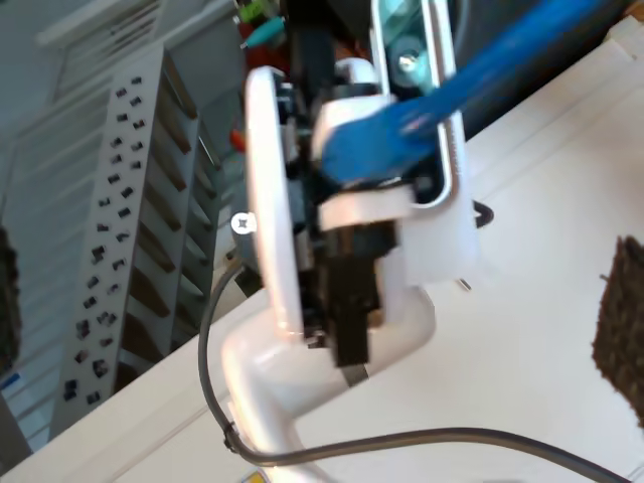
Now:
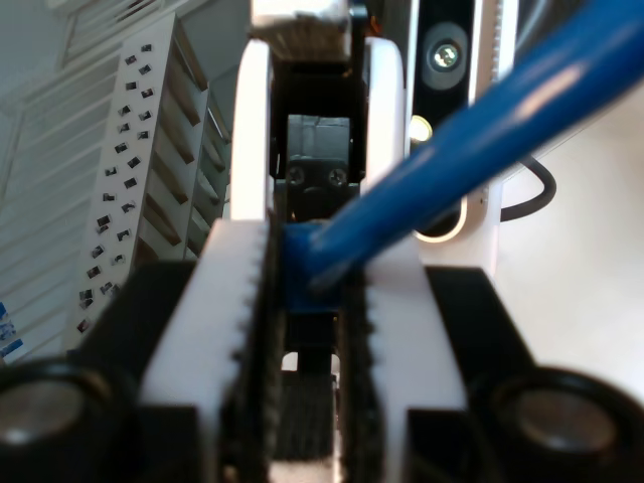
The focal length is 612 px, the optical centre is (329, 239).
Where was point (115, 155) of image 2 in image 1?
[108, 185]
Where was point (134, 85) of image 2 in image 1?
[125, 116]
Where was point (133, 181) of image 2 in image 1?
[127, 211]
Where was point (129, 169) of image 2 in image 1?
[122, 199]
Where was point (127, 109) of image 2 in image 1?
[119, 140]
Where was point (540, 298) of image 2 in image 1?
[532, 309]
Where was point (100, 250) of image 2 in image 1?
[95, 280]
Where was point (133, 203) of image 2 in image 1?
[127, 233]
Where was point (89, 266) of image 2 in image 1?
[85, 296]
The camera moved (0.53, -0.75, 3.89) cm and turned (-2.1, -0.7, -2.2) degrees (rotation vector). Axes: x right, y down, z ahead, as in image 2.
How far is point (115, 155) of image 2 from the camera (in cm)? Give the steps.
In image 1: (108, 185)
Lens distortion: small
Without the rotation = (108, 185) rotated by (2.1, 0.7, 2.2) degrees = (118, 154)
Shift in x = 118 − 115 = 3 px, too small to triangulate
Depth by eye ≈ 316.2 cm
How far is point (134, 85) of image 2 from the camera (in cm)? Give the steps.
In image 1: (125, 116)
Lens distortion: small
Without the rotation = (125, 116) rotated by (2.1, 0.7, 2.2) degrees = (137, 85)
Shift in x = 137 − 134 = 3 px, too small to triangulate
Depth by eye ≈ 328.8 cm
